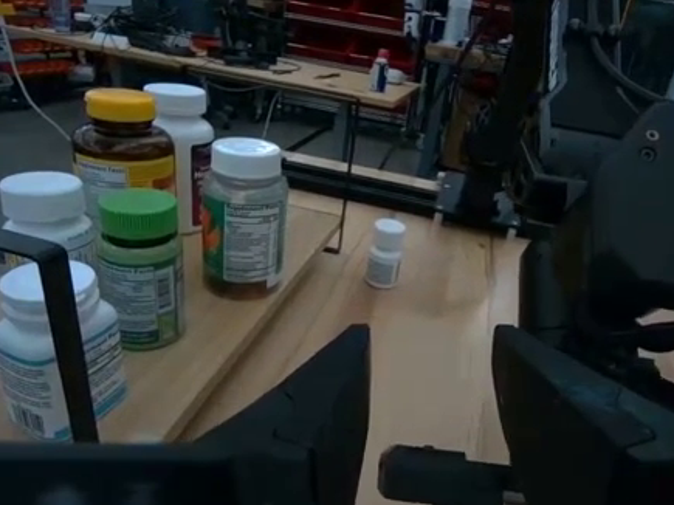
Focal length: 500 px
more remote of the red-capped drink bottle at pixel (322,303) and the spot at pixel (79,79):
Not in this picture.
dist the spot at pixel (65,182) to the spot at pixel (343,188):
0.49 m.
